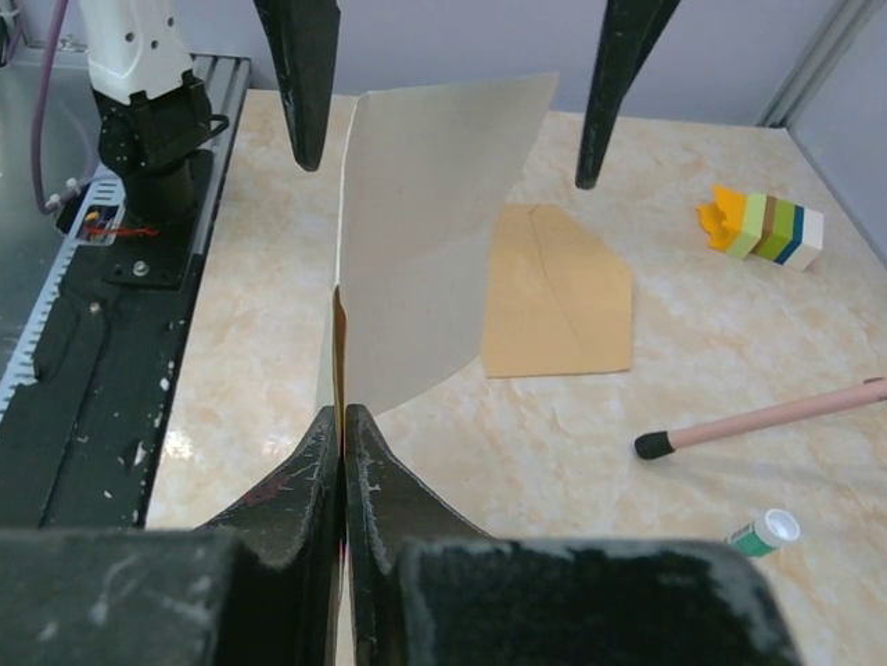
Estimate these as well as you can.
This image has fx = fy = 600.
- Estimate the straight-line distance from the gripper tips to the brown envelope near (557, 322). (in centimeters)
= 44
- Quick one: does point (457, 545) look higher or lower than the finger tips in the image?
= lower
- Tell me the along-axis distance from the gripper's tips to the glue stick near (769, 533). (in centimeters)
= 6
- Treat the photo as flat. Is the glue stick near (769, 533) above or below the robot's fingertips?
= below
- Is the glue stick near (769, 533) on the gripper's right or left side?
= right
